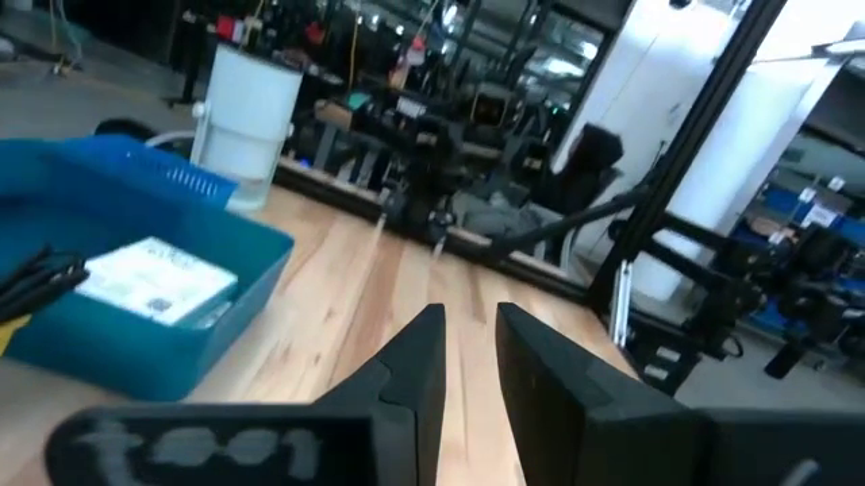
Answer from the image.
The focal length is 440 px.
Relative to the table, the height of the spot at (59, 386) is 0.0in.
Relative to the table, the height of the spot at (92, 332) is 1.7in.
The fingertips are 7.8in off the table.
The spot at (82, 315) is 2.1in above the table.
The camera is 9.7in above the table.
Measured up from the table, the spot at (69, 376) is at 0.0in.
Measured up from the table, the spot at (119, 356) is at 1.3in.
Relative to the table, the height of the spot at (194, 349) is 2.0in.
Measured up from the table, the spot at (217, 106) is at 4.7in.
